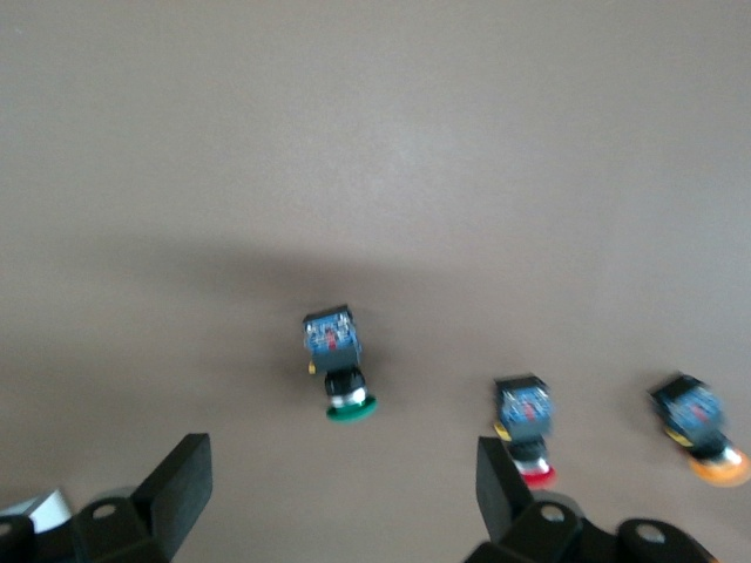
hand lined up w/ the green button at 337,364 to within 50 mm?
Answer: Yes
Tell me which way, left or right, the TCP should go for the red button at 525,428.
Answer: right
Is the green button at 337,364 beyond where the jaws end up after a 70 mm advance along their pointing direction?
Answer: Yes
